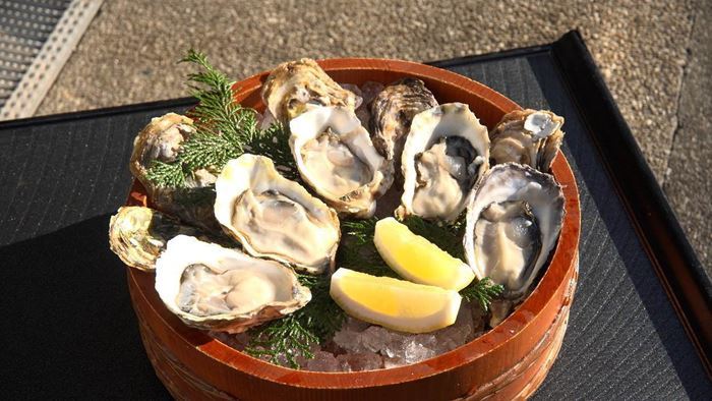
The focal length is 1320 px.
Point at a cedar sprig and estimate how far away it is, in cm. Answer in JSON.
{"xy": [220, 130], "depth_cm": 84.3}
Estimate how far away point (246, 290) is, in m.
0.76
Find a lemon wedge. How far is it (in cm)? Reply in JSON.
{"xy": [394, 301], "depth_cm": 74.0}
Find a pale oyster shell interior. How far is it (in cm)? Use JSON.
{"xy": [225, 286], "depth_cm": 77.0}
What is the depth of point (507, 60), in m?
1.11
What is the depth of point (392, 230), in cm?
76.2
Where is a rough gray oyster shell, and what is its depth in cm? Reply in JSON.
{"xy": [527, 138], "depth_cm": 80.6}
